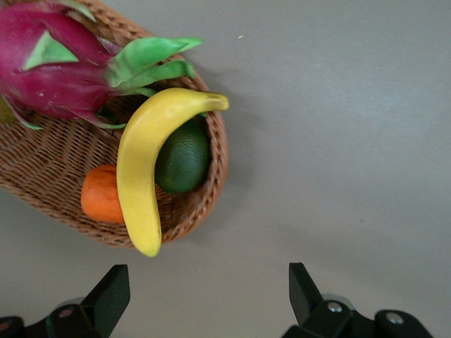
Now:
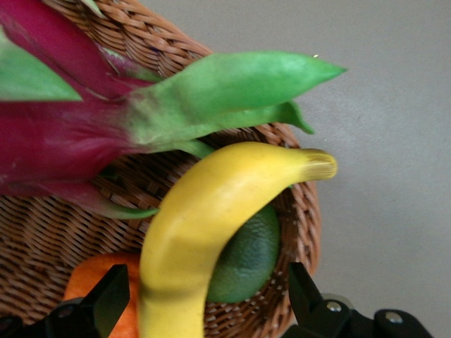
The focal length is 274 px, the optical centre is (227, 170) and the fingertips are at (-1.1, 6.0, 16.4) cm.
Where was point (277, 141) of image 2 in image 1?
[196, 89]
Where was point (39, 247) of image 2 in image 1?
[72, 165]
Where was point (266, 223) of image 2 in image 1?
[194, 140]
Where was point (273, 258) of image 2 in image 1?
[200, 162]
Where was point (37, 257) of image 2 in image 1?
[71, 171]
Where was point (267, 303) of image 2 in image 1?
[199, 194]
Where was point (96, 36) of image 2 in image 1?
[98, 31]
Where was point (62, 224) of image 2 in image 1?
[84, 150]
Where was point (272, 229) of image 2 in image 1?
[198, 144]
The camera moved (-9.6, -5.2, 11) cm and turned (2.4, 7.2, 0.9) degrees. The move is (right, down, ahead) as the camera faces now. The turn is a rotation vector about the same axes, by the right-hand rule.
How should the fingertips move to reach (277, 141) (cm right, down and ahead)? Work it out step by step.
In image 1: (196, 89)
Lens distortion: small
With the camera's turn undone = (196, 89) rotated by (-2.4, -7.2, -0.9) degrees = (160, 100)
Shift in x = 160 - 277 = -117 px
Pixels from centre = 160 - 227 = -67 px
Depth = (focal length * move right - pixels from centre * move ahead) / shift = (274 * (-9.6) - (-67) * 11) / (-117) = (-2630.4 - (-737)) / (-117) = -1893.4 / (-117) = 16.2 cm
Right of the camera = (x - centre x) * depth / focal length = (277 - 227) * 16.2 / 274 = 3.0 cm
Down from the camera = (y - centre y) * depth / focal length = (141 - 170) * 16.2 / 274 = -1.7 cm
From the fingertips = (right, down, depth) - fingertips = (3.0, -1.7, 16.2) - (-1.1, 6.0, 16.4) = (4.1, -7.7, -0.2) cm
Between the fingers? no
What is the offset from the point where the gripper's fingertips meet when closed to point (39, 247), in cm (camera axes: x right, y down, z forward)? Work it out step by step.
In image 1: (72, 165)
Lens distortion: small
With the camera's turn undone = (72, 165) rotated by (-2.4, -7.2, -0.9) degrees = (23, 179)
Shift in y = 179 - 247 = -68 px
Pixels from centre = 179 - 170 = 9 px
Depth = (focal length * move down - pixels from centre * move ahead) / shift = (274 * (-5.2) - 9 * 11) / (-68) = (-1424.8 - 99) / (-68) = -1523.8 / (-68) = 22.4 cm
Right of the camera: about -15.5 cm
Down from the camera: about 6.4 cm
From the fingertips = (right, down, depth) - fingertips = (-15.5, 6.4, 22.4) - (-1.1, 6.0, 16.4) = (-14.4, 0.4, 6.0) cm
Between the fingers? no
